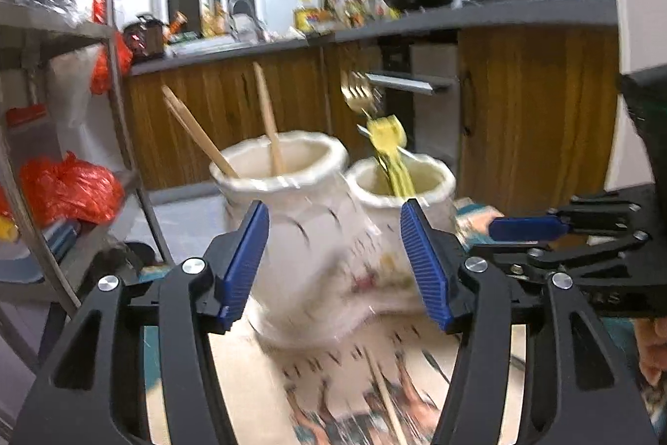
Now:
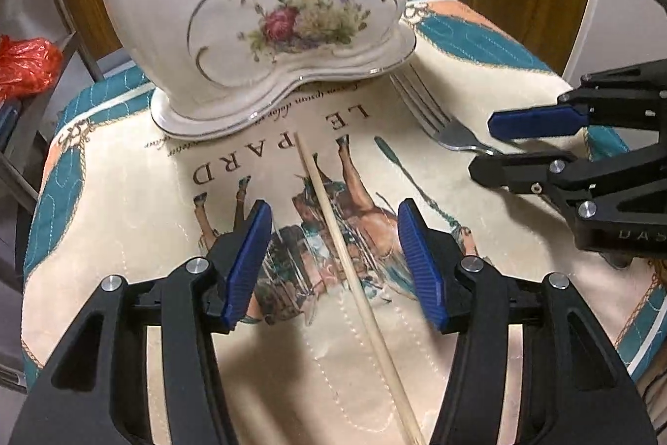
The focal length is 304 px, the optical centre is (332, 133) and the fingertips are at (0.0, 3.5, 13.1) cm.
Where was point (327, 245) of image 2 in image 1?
[387, 424]
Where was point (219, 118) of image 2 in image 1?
[310, 336]
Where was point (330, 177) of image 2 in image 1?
[390, 380]
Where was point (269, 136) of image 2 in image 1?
[345, 348]
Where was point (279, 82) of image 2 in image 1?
[357, 313]
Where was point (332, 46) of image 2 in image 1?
[398, 290]
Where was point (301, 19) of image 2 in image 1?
[379, 281]
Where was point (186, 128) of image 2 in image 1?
[284, 341]
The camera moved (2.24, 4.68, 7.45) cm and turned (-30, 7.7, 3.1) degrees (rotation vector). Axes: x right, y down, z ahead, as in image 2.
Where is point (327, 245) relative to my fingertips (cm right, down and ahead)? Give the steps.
Match in image 1: (387, 424)
Lens distortion: too large to triangulate
Depth by eye ≈ 12.6 cm
Right of the camera ≈ -0.2 cm
Down from the camera ≈ 4.9 cm
Offset = (right, down, depth) - fingertips = (-0.2, 4.9, 12.6) - (0.0, 3.5, 13.1) = (-0.2, 1.4, -0.5) cm
Is that point where the fingertips would close? maybe
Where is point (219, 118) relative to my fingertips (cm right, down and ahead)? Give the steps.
Match in image 1: (310, 336)
Lens distortion: too large to triangulate
Depth by eye ≈ 15.8 cm
Right of the camera ≈ -6.1 cm
Down from the camera ≈ -0.8 cm
Offset = (right, down, depth) - fingertips = (-6.1, -0.8, 15.8) - (0.0, 3.5, 13.1) = (-6.1, -4.3, 2.7) cm
Is that point where the fingertips would close? no
